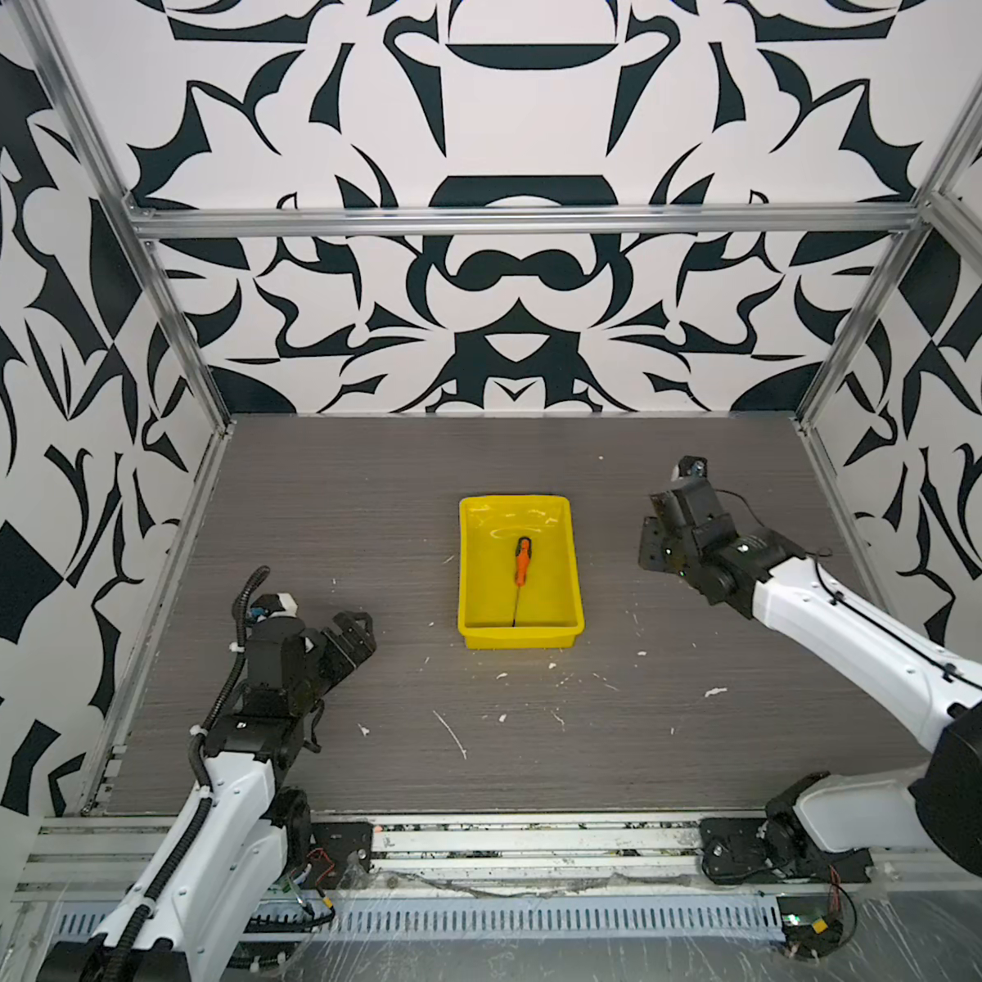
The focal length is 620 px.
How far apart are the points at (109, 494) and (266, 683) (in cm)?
48.5
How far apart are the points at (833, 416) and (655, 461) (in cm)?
36.8
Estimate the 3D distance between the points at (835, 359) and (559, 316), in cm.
52.4
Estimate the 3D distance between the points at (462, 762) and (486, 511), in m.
0.399
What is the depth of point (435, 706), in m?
0.875
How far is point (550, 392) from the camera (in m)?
1.245
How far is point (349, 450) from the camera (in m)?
1.236
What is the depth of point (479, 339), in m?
1.149
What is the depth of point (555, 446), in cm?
124.7
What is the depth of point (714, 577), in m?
0.598
